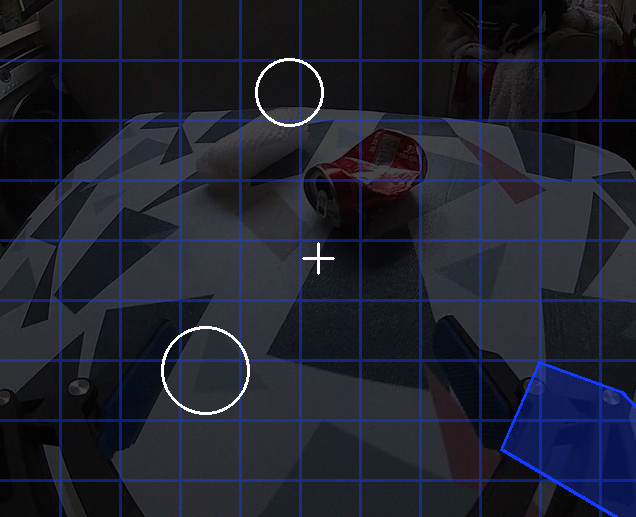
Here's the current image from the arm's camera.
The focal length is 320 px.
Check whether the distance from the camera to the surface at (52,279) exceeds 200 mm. Yes.
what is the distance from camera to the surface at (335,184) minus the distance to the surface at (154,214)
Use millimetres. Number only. -97
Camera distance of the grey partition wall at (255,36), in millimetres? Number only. 851
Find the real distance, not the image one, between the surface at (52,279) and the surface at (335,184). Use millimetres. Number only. 343
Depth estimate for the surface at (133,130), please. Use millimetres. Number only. 518
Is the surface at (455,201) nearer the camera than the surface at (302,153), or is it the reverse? surface at (455,201)
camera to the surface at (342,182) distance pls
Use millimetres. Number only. 231
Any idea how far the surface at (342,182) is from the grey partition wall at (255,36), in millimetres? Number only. 940
